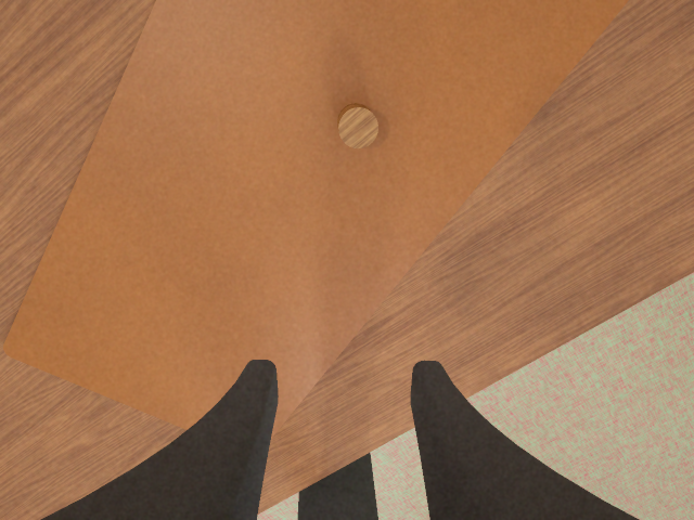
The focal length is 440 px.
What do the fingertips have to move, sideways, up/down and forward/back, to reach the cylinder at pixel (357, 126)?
right by 0.7 centimetres, up by 3.1 centimetres, forward by 20.2 centimetres
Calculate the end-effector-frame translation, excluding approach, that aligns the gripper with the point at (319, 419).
left by 2.5 centimetres, down by 23.6 centimetres
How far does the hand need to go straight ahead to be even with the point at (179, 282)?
22.3 centimetres
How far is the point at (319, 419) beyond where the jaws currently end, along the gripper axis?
23.5 centimetres
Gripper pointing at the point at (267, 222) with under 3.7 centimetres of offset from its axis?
no
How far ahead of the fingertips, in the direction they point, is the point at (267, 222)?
22.5 centimetres
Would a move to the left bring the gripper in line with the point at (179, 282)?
yes
